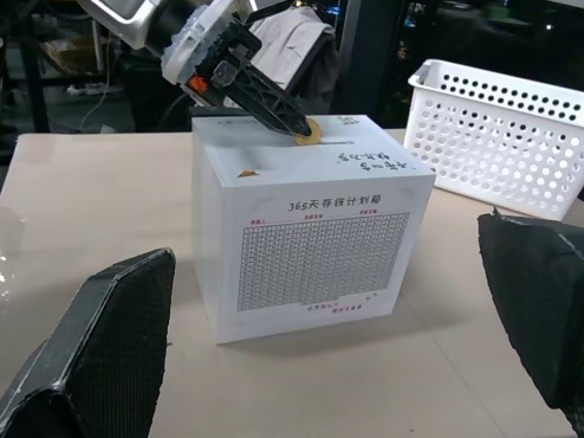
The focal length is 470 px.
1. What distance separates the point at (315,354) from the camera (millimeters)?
394
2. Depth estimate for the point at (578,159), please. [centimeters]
54.0
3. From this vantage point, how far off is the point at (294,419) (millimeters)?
338
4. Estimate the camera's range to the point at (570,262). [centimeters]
7.2
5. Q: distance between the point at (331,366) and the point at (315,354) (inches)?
0.7
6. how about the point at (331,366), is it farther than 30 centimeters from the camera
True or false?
true
